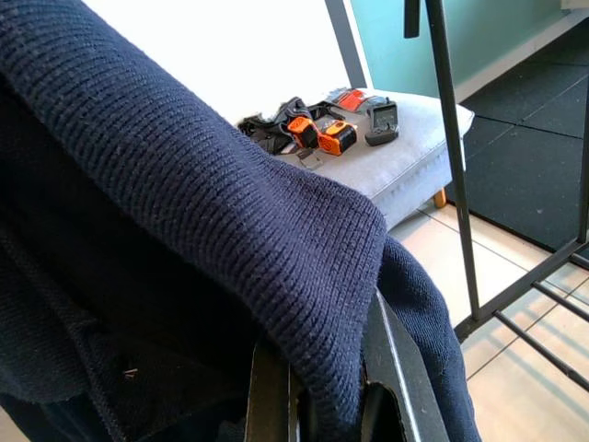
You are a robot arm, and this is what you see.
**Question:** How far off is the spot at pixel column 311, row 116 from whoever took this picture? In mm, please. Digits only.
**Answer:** 1165

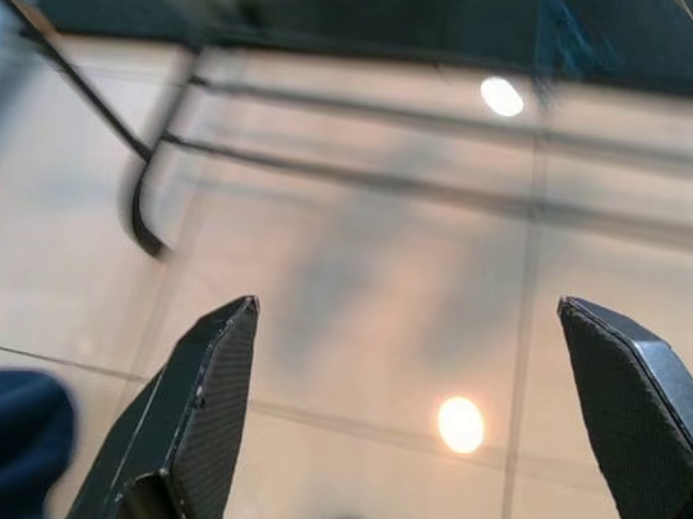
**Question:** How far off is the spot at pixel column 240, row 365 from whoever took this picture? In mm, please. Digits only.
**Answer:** 101

